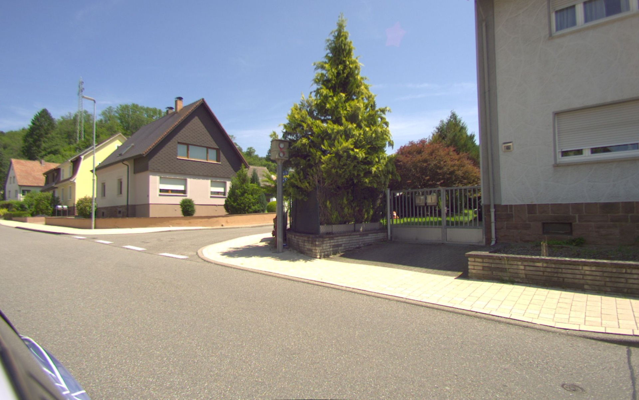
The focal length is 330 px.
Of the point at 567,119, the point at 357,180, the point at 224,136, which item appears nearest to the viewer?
the point at 567,119

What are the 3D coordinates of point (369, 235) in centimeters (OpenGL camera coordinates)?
(169, -111, -1025)

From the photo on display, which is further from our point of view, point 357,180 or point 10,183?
point 10,183

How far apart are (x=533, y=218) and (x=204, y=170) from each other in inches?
966

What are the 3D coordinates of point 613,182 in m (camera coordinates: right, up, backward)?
(6.63, 0.36, -7.35)

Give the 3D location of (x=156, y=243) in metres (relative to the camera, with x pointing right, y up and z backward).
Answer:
(-6.56, -1.78, -13.74)

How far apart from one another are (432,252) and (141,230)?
17.6 m

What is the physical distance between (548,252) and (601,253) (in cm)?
99

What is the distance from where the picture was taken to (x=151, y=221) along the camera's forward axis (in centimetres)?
2077

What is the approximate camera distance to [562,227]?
810 cm

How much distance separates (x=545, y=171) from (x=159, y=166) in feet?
80.0

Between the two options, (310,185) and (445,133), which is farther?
(445,133)

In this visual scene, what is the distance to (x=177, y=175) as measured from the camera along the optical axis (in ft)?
85.9

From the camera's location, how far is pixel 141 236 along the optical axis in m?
17.2

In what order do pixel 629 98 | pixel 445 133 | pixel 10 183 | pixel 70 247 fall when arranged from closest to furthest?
pixel 629 98 → pixel 70 247 → pixel 445 133 → pixel 10 183

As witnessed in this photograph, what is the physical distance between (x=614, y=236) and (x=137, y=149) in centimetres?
2942

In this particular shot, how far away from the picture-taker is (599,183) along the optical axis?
753 centimetres

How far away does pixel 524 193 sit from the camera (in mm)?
8449

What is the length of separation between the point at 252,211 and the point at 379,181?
18.4 metres

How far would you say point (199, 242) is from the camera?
46.0 ft

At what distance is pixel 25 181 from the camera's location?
67432 millimetres

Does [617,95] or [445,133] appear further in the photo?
[445,133]

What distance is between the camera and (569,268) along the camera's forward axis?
5.28 meters
